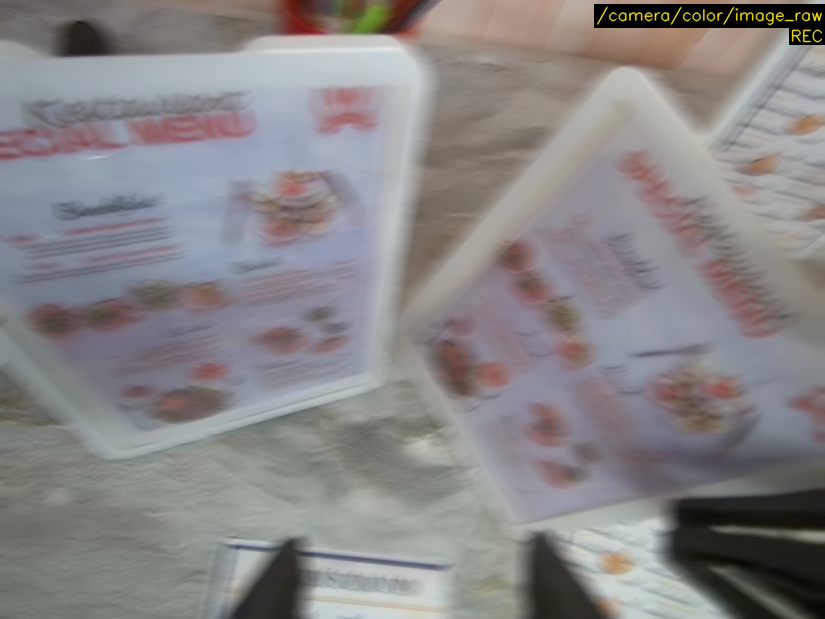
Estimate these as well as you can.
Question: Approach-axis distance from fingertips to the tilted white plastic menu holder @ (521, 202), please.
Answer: 132 mm.

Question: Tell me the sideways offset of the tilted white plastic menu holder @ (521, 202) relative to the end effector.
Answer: Right: 48 mm.

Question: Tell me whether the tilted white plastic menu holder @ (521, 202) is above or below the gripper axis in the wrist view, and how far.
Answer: Up: 37 mm.

